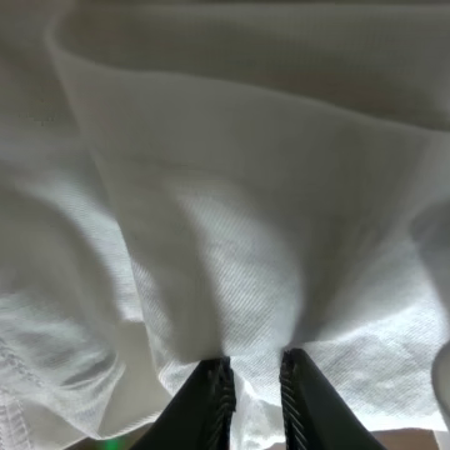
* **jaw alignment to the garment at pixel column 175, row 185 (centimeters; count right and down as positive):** (-1.5, -4.4)
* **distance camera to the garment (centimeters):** 7.9
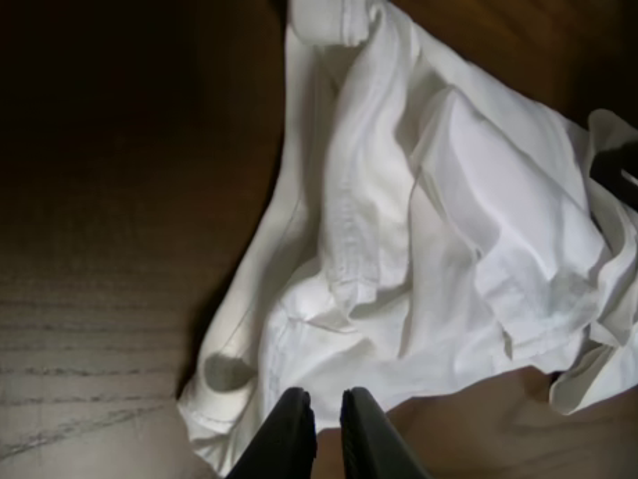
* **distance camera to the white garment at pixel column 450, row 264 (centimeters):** 20.0
